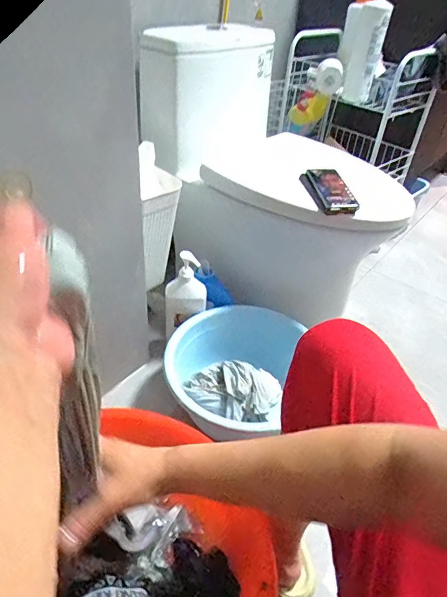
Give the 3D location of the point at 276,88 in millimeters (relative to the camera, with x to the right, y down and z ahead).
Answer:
(167, -655, 1343)

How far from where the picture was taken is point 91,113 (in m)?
0.664

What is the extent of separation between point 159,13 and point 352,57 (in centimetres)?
51.0

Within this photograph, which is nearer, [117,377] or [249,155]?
[117,377]

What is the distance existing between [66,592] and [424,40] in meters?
1.301

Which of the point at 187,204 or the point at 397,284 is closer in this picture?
the point at 187,204

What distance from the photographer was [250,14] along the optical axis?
118.1 centimetres

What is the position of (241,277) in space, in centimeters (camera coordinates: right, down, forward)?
(5.0, -5.6, 117.5)

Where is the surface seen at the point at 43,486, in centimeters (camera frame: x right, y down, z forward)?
(-7.5, 7.8, 17.8)

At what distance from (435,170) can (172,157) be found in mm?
1651

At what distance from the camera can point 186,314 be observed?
40.35 inches

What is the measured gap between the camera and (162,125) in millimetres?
1034

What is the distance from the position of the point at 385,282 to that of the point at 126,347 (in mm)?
894

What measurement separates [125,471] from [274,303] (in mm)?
849

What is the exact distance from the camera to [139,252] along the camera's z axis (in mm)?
860

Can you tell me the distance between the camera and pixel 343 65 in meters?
1.196

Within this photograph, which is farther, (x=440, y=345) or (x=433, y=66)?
(x=440, y=345)

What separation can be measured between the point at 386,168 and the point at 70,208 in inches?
41.54

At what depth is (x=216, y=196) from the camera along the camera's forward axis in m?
0.992

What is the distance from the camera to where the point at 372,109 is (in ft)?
3.754

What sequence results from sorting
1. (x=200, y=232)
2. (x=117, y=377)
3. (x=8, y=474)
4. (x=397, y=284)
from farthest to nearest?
(x=397, y=284)
(x=200, y=232)
(x=117, y=377)
(x=8, y=474)

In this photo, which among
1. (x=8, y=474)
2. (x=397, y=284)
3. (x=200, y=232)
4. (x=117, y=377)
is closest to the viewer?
(x=8, y=474)

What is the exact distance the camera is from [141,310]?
0.979 metres
